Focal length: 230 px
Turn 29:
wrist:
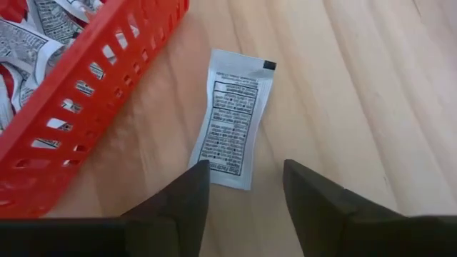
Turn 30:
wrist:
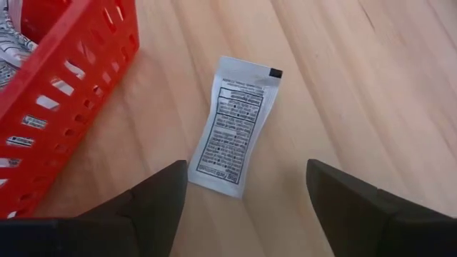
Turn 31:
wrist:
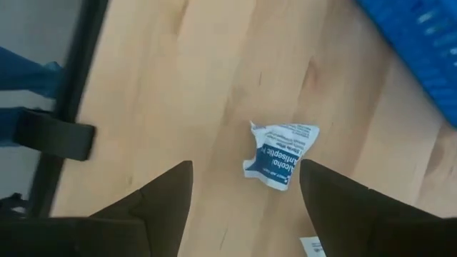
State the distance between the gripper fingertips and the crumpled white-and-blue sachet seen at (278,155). 4.7 centimetres
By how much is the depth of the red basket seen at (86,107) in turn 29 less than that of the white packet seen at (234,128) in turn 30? 3.2 centimetres
